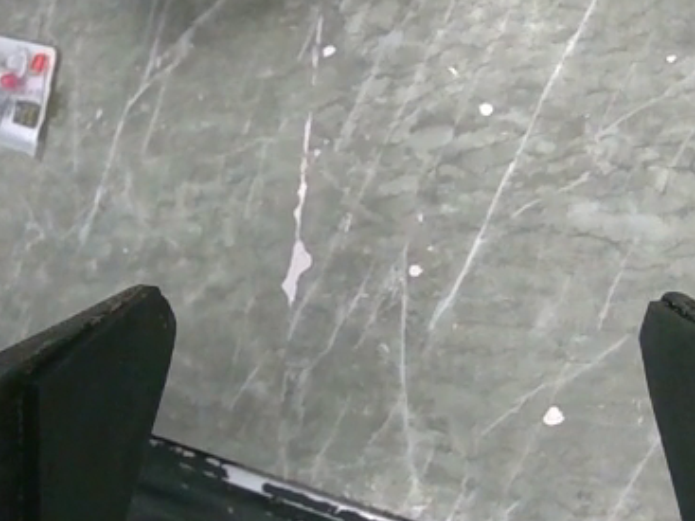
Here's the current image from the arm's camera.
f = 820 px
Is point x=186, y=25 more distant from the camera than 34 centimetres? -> Yes
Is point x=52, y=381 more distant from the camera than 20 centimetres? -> No
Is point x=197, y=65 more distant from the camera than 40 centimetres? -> Yes
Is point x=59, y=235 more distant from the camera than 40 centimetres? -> Yes
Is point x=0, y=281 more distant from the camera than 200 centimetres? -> No
